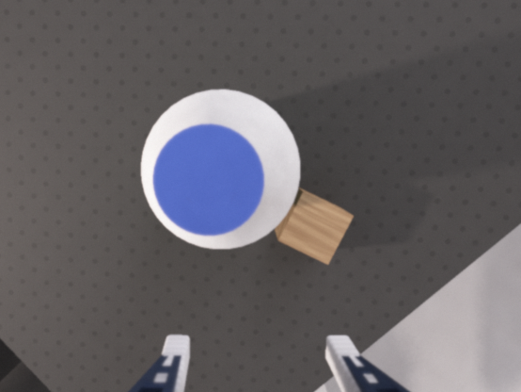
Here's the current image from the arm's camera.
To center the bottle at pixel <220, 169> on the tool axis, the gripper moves 1.1 centimetres to the left and 5.5 centimetres up.
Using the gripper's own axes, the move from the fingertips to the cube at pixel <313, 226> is 4.1 centimetres to the right, 1.5 centimetres up and 10.9 centimetres forward.
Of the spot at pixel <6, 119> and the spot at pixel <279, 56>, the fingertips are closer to the spot at pixel <279, 56>.
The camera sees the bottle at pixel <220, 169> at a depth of 10.5 centimetres.
